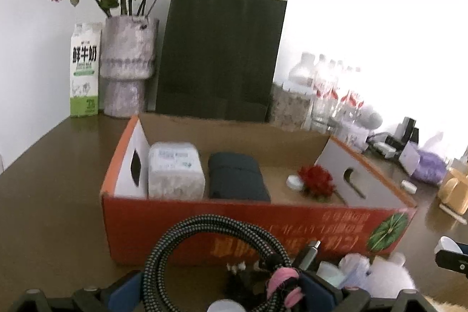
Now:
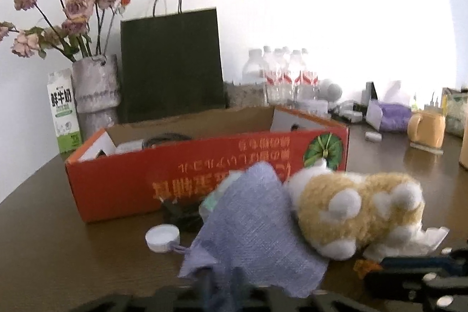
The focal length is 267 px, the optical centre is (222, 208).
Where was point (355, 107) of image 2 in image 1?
[388, 140]
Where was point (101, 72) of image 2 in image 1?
[138, 36]
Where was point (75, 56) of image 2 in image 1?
[111, 10]
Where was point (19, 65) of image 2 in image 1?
[42, 5]
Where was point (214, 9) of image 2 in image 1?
[284, 2]
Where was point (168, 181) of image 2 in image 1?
[233, 240]
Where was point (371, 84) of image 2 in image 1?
[409, 120]
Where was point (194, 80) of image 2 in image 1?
[242, 73]
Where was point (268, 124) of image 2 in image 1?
[317, 153]
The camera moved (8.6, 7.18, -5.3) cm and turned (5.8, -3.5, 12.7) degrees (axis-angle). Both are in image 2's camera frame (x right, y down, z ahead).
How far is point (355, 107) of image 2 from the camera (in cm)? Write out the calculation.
Match in image 1: (388, 140)
Lens distortion: too large to triangulate
Estimated depth ≈ 78.3 cm
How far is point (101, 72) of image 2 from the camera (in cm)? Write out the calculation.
Match in image 1: (138, 36)
Lens distortion: too large to triangulate
Estimated depth ≈ 56.4 cm
